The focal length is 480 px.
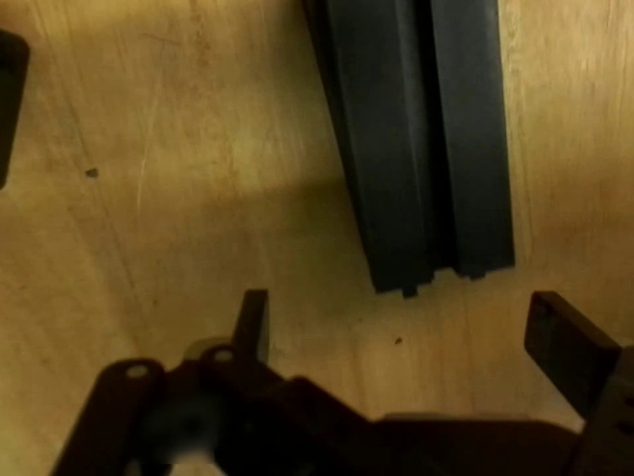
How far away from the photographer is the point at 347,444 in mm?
80

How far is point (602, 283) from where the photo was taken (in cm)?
29.0

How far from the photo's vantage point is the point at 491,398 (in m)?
0.309

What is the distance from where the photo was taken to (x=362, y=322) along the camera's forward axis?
0.287 metres

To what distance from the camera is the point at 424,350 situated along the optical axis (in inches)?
11.62

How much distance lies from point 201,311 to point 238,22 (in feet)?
0.509

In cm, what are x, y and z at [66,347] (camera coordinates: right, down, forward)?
(-14.5, 6.3, 27.8)

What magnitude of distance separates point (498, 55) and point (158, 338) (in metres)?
0.228

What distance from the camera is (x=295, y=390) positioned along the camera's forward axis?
3.70 inches

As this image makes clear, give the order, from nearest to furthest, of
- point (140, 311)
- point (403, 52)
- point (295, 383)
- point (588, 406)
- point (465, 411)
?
point (295, 383) < point (588, 406) < point (403, 52) < point (140, 311) < point (465, 411)

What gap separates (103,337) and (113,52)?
0.156 metres

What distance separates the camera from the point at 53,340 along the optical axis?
0.276 meters

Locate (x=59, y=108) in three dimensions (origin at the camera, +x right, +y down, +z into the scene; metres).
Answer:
(-0.128, -0.064, 0.239)

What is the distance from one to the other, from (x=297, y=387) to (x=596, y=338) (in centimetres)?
8.3

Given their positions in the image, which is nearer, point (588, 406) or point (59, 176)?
point (588, 406)

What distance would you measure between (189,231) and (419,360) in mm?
158

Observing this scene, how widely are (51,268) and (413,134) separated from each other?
0.204 meters

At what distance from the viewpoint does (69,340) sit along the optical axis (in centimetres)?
27.7

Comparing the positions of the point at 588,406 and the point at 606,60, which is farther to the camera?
the point at 606,60

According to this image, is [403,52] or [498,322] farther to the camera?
[498,322]

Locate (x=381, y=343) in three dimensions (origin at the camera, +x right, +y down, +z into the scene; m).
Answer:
(0.039, 0.063, 0.292)

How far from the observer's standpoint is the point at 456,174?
8.65 inches

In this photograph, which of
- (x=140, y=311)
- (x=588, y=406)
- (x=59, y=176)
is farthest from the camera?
(x=140, y=311)
